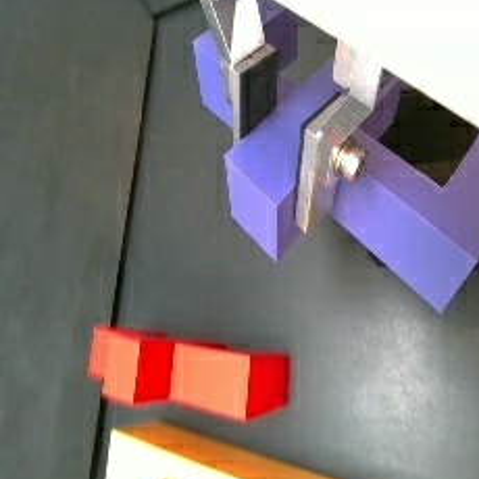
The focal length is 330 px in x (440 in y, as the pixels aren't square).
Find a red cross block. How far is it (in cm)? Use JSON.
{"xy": [234, 386], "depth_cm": 21.1}
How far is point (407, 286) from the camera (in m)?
0.235
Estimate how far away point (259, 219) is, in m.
0.151
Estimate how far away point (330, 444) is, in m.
0.242
